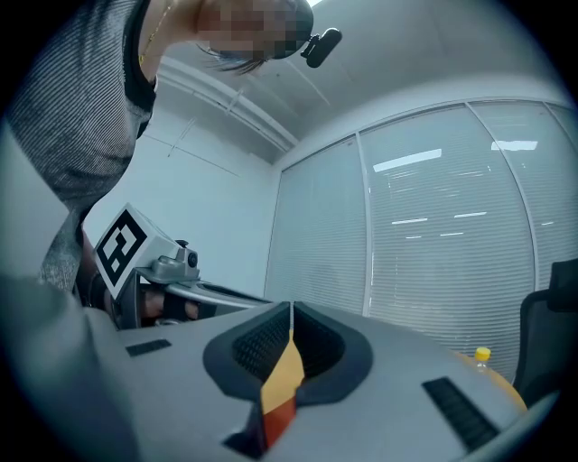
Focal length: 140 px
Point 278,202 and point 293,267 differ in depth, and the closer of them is point 293,267.
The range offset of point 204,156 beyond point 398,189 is 0.57 metres.
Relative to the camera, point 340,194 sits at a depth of 1.07 metres.
